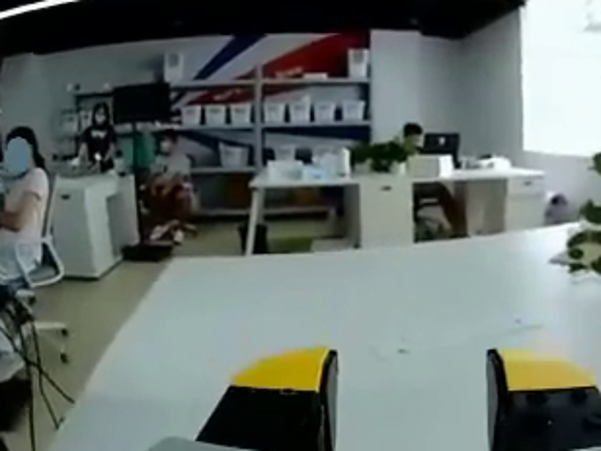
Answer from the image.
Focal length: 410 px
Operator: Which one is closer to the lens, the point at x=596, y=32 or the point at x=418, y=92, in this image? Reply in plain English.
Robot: Comparing the point at x=596, y=32 with the point at x=418, y=92, the nearer to the camera is the point at x=596, y=32.
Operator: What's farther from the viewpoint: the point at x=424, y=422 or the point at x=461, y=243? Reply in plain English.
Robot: Of the point at x=424, y=422 and the point at x=461, y=243, the one farther from the camera is the point at x=461, y=243.
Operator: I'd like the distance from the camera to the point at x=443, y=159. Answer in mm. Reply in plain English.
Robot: Relative to the camera, the point at x=443, y=159 sits at a depth of 3611 mm.
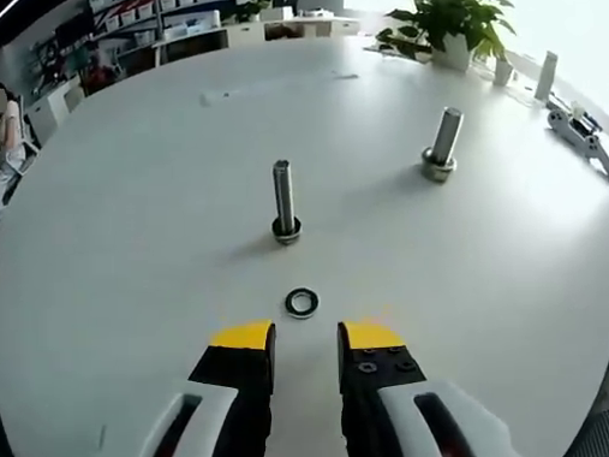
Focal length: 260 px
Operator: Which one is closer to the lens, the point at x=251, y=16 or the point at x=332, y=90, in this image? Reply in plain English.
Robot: Comparing the point at x=251, y=16 with the point at x=332, y=90, the nearer to the camera is the point at x=332, y=90.
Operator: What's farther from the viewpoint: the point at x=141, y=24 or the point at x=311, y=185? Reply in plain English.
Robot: Of the point at x=141, y=24 and the point at x=311, y=185, the one farther from the camera is the point at x=141, y=24.
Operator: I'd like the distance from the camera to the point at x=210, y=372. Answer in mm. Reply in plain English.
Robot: Relative to the camera, the point at x=210, y=372 sits at a depth of 70 mm.
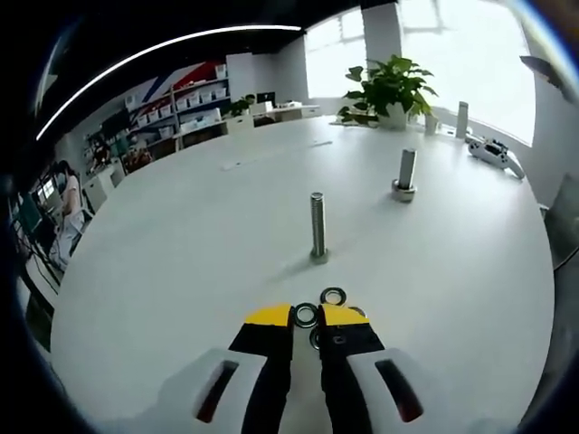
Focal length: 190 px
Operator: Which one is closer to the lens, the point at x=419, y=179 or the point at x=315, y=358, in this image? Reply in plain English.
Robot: Comparing the point at x=419, y=179 with the point at x=315, y=358, the nearer to the camera is the point at x=315, y=358.
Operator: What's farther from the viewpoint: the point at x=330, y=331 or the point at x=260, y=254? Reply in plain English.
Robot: Of the point at x=330, y=331 and the point at x=260, y=254, the one farther from the camera is the point at x=260, y=254.
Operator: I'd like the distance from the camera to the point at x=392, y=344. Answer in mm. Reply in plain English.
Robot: Relative to the camera, the point at x=392, y=344 sits at a depth of 92 mm.
